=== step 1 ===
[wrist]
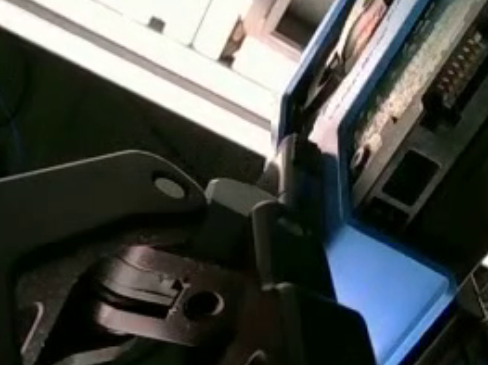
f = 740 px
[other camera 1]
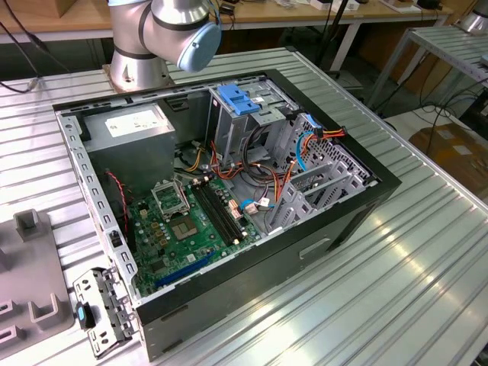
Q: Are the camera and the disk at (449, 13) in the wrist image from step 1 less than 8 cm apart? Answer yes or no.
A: no
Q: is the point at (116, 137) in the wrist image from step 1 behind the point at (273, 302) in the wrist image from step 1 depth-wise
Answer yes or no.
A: yes
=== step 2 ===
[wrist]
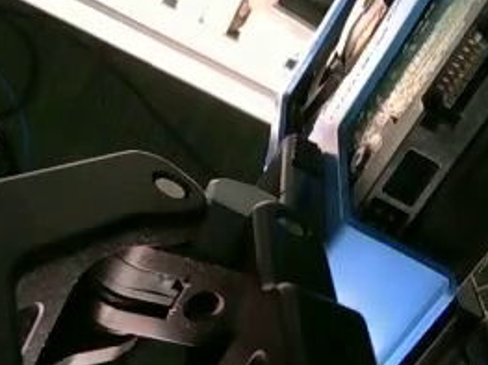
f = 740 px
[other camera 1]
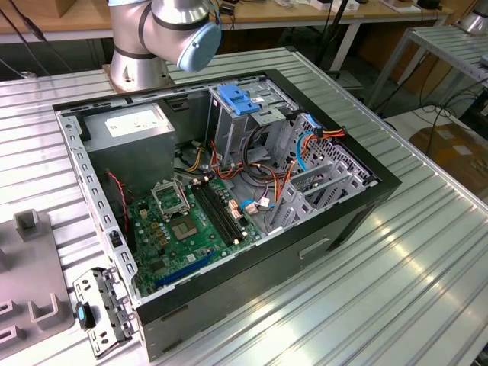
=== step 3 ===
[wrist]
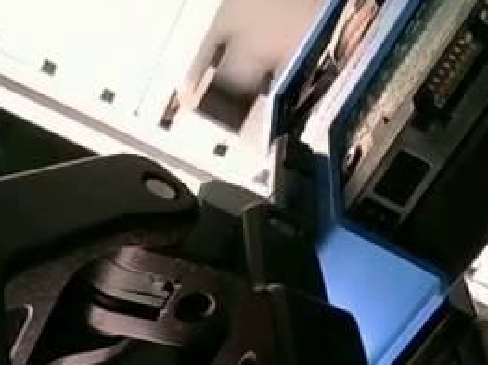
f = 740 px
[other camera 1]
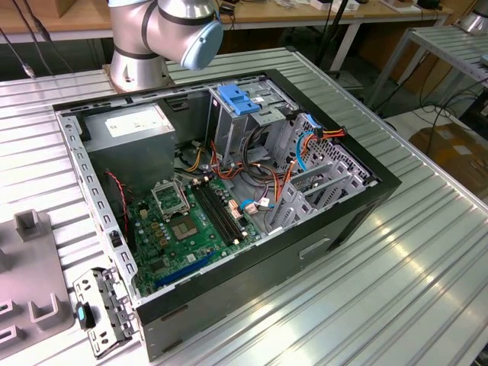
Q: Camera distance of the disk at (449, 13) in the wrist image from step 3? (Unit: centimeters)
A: about 13.2 cm
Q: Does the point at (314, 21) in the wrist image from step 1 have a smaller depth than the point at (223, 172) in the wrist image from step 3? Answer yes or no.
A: yes
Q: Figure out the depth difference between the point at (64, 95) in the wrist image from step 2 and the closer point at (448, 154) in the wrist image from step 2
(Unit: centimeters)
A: about 126.4 cm
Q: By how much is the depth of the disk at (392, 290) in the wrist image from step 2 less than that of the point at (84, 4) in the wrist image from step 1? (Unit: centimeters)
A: 27.2 cm
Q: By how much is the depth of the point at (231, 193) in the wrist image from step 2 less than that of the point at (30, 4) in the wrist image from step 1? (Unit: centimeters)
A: 27.7 cm
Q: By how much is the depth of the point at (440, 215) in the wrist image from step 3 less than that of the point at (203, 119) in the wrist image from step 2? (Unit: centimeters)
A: 125.3 cm
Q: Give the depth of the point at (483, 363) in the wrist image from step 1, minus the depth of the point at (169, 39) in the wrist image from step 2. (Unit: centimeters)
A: -34.3 cm
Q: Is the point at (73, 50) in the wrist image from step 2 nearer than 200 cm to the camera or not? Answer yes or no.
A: yes
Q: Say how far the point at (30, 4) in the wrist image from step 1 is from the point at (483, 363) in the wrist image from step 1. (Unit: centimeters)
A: about 34.8 cm
